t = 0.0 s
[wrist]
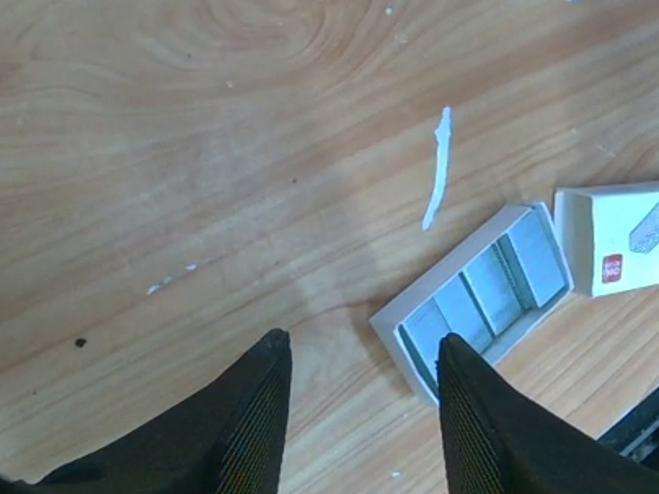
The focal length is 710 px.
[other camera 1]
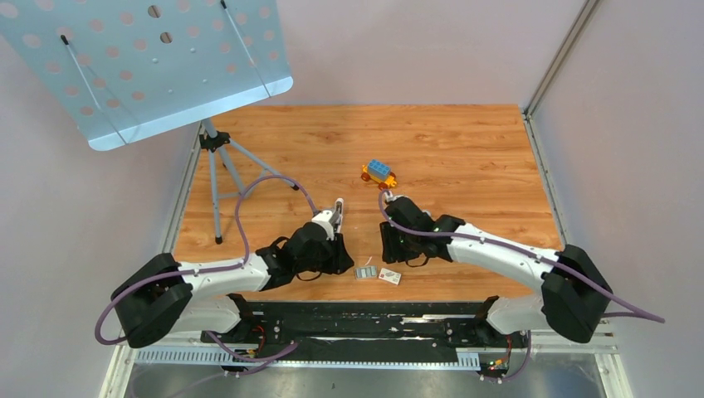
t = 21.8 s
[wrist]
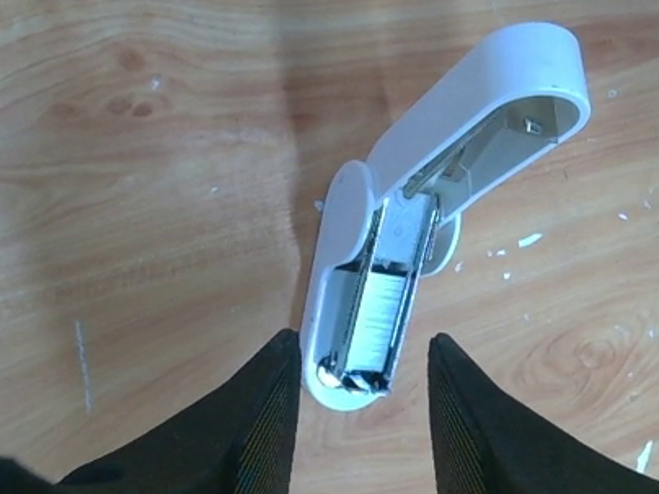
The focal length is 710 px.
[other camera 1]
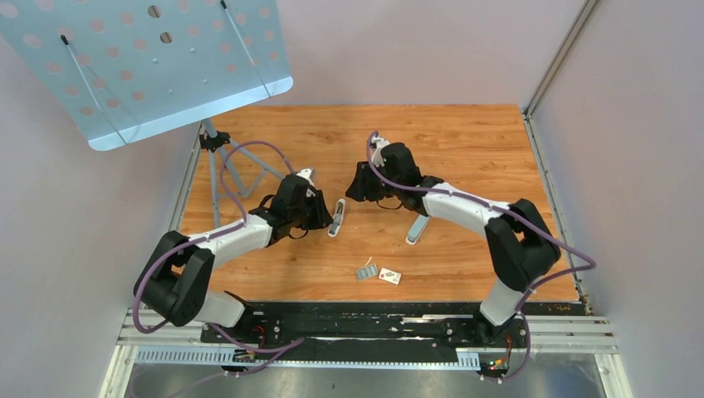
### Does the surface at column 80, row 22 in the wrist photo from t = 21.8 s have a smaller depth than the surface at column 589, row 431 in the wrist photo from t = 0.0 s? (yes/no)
yes

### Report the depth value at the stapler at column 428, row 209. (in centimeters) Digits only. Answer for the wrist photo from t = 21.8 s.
17.2

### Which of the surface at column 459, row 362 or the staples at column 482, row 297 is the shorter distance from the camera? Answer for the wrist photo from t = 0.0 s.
surface at column 459, row 362

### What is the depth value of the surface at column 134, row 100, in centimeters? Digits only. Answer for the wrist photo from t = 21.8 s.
16.7

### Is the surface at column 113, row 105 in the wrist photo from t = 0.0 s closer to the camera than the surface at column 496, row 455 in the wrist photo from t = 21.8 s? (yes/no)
no

